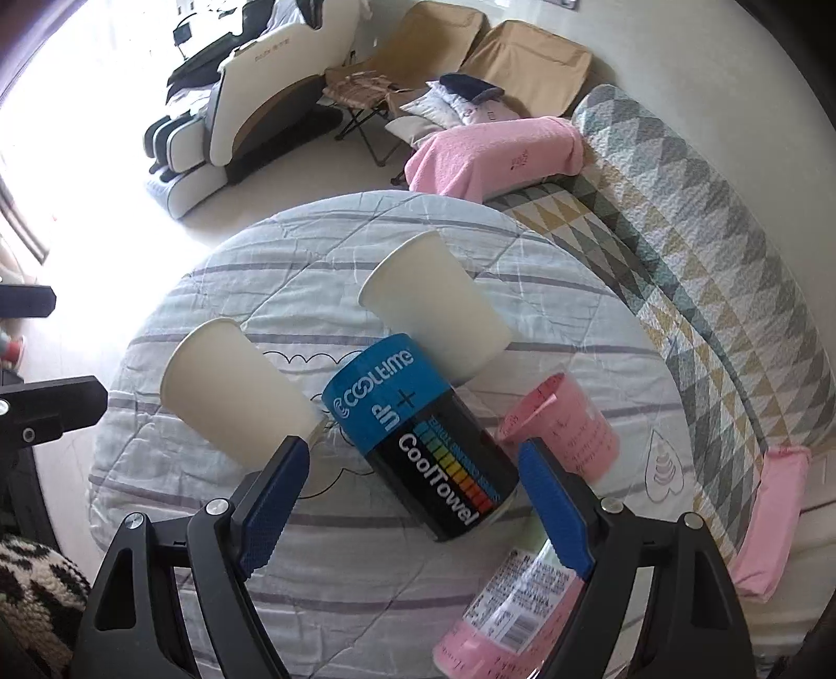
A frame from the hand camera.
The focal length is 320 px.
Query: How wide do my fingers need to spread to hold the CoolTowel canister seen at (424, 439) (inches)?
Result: It measures about 2.3 in.
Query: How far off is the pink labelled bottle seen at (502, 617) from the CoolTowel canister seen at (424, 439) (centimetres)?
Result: Around 10.9 cm.
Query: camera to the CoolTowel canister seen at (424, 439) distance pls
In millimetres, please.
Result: Estimated at 153 mm.
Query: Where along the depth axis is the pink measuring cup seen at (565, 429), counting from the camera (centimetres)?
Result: Somewhere near 16.4 cm.
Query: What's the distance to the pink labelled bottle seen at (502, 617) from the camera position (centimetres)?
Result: The pink labelled bottle seen at (502, 617) sits about 12.4 cm away.
